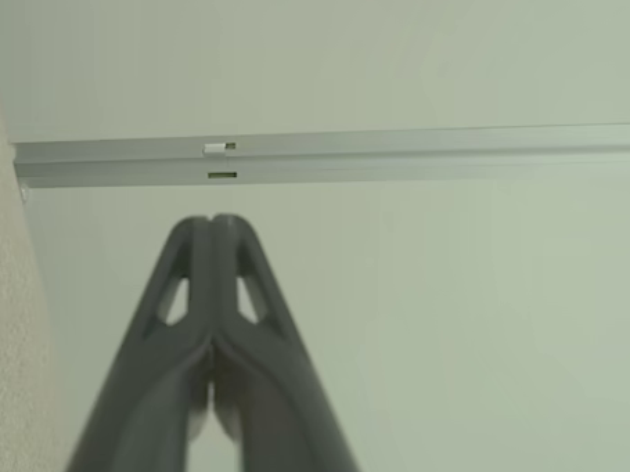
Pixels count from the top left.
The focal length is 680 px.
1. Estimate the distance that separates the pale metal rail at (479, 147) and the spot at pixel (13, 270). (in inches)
Around 21.6 inches.
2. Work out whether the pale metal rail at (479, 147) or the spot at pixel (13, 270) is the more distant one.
Looks like the pale metal rail at (479, 147).
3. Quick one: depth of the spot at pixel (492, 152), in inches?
I'd estimate 30.9 inches.
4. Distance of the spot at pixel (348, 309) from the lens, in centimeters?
I'd estimate 90.1 centimeters.
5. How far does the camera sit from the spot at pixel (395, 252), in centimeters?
About 85.3 centimeters.
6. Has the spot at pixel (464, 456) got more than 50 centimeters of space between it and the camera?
yep
